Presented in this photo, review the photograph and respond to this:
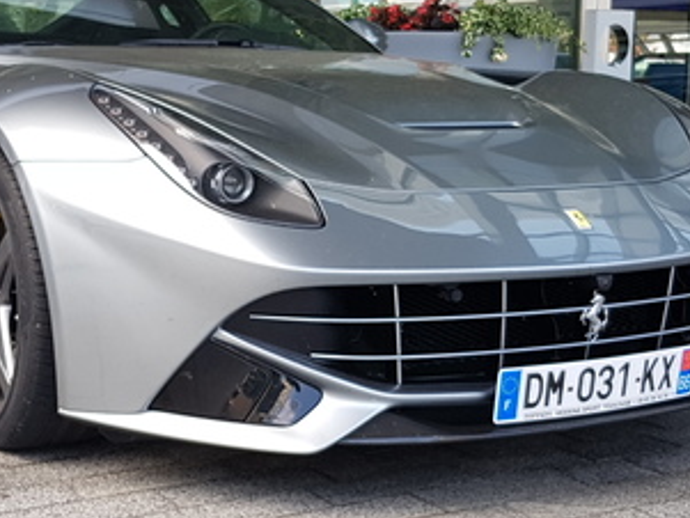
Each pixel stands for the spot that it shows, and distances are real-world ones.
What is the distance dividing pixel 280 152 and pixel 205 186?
20cm

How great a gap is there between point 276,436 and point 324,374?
5.8 inches

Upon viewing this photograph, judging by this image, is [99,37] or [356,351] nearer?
[356,351]

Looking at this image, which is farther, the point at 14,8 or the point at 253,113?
the point at 14,8

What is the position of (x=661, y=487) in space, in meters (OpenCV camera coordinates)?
(0.68, 0.49, 3.02)

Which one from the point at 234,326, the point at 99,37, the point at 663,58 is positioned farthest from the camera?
the point at 663,58

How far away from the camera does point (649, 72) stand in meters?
10.3

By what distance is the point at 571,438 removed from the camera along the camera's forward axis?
337cm

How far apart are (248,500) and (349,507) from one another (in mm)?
208

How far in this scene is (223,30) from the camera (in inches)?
158

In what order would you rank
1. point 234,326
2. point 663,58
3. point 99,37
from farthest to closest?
point 663,58
point 99,37
point 234,326

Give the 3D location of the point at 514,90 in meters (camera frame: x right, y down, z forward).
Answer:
(0.43, -0.43, 3.61)

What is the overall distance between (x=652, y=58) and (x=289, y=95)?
762 centimetres

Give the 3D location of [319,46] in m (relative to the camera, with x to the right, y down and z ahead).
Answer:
(-0.07, -0.62, 4.14)

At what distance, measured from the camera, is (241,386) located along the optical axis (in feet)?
8.72

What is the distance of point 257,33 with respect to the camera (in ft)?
13.5

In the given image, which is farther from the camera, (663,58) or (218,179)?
(663,58)

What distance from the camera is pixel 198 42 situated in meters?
3.92

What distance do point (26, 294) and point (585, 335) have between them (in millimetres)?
1132

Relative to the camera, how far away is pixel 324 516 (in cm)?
278

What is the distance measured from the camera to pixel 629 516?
281 cm

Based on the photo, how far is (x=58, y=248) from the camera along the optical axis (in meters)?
2.76

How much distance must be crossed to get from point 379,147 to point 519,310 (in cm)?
47
